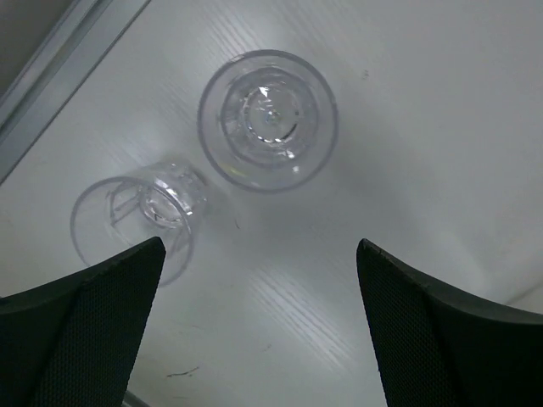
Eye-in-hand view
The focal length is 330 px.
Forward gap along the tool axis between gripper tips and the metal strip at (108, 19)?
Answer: 0.201 metres
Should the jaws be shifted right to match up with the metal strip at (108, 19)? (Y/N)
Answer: N
